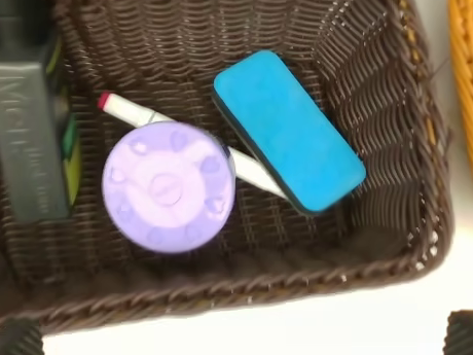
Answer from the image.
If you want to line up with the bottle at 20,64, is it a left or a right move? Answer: left
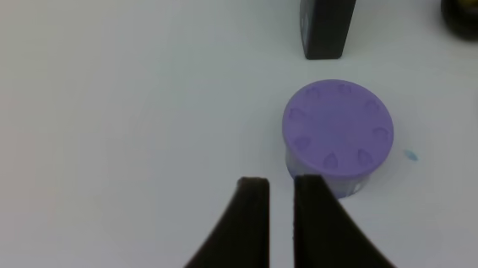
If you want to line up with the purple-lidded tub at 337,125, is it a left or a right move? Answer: right
